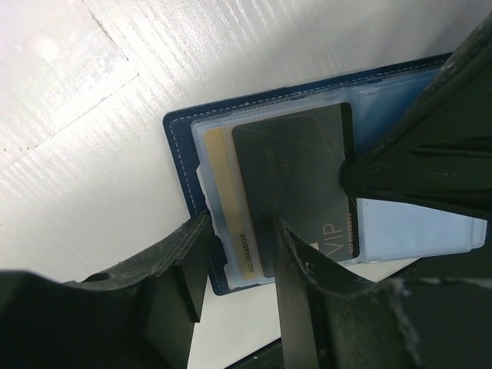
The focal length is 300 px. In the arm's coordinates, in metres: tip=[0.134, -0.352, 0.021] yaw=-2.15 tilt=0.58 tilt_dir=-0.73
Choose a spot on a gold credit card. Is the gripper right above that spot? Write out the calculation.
Gold credit card: pixel (250, 270)
Going straight down, the gripper lands at: (239, 218)
Error right in the image ≈ 0.006 m
Error up in the image ≈ -0.032 m
Image right, in the arm's axes = (cos(yaw), sin(yaw)) = (cos(-2.15), sin(-2.15)) = (-0.547, -0.837)
Image up, in the arm's axes = (-sin(yaw), cos(yaw)) = (0.837, -0.547)
Move = error right · image right + error up · image up = 0.006 · (-0.547, -0.837) + (-0.032) · (0.837, -0.547) = (-0.030, 0.012) m
New position = tip + move = (0.134, -0.352) + (-0.030, 0.012) = (0.104, -0.340) m
Distance to move = √((-0.030)² + 0.012²) = 0.032 m
Lined up (within 0.02 m)? 0.032 ≥ 0.02, so no
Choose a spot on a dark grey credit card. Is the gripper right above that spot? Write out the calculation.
Dark grey credit card: pixel (293, 154)
Going straight down, the gripper lands at: (239, 218)
Error right in the image ≈ 0.025 m
Error up in the image ≈ 0.033 m
Image right, in the arm's axes = (cos(yaw), sin(yaw)) = (cos(-2.15), sin(-2.15)) = (-0.547, -0.837)
Image up, in the arm's axes = (-sin(yaw), cos(yaw)) = (0.837, -0.547)
Move = error right · image right + error up · image up = 0.025 · (-0.547, -0.837) + 0.033 · (0.837, -0.547) = (0.014, -0.039) m
New position = tip + move = (0.134, -0.352) + (0.014, -0.039) = (0.148, -0.391) m
Distance to move = √(0.014² + (-0.039)²) = 0.041 m
Lined up (within 0.02 m)? 0.041 ≥ 0.02, so no
